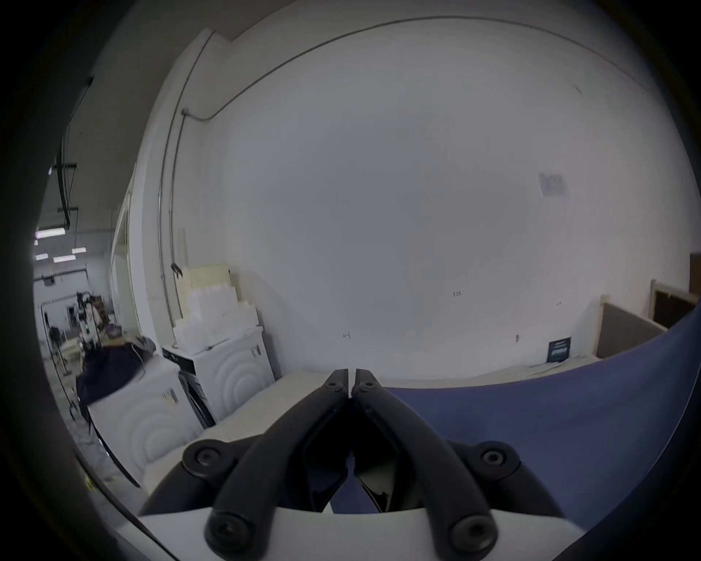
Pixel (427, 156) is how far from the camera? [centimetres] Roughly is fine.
Around 90 cm.

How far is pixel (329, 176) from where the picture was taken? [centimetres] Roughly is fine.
Its depth is about 111 cm.

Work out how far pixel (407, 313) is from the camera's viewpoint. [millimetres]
Roughly 1058 mm from the viewpoint.

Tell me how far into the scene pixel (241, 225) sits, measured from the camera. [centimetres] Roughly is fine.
142 cm, roughly.

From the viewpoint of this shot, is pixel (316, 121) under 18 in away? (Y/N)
N

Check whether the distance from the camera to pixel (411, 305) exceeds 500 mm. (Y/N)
Y

